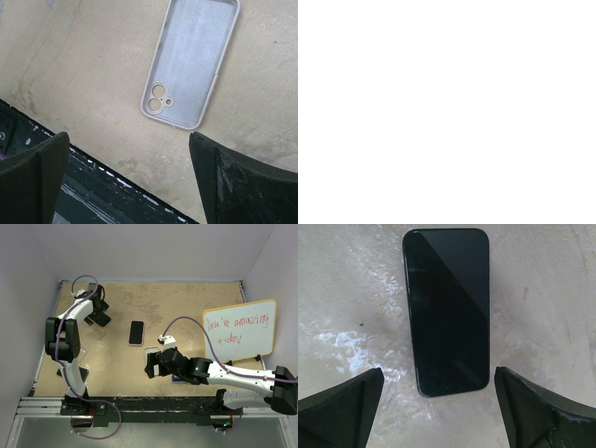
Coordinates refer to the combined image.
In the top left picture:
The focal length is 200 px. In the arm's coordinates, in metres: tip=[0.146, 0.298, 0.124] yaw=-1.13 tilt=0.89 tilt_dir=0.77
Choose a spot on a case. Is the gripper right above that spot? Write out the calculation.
Case: pixel (190, 61)
Spot straight below the gripper: (163, 121)
Gap right in the image ≈ 0.031 m
Gap up in the image ≈ 0.073 m
Image right, in the arm's axes = (cos(yaw), sin(yaw)) = (cos(-1.13), sin(-1.13)) = (0.427, -0.904)
Image up, in the arm's axes = (-sin(yaw), cos(yaw)) = (0.904, 0.427)
Move = gap right × image right + gap up × image up = 0.031 × (0.427, -0.904) + 0.073 × (0.904, 0.427) = (0.079, 0.003) m
Goal = tip + move = (0.146, 0.298) + (0.079, 0.003) = (0.225, 0.301) m
Distance to move = √(0.079² + 0.003²) = 0.079 m
Lined up (within 0.02 m)? 0.079 ≥ 0.02, so no
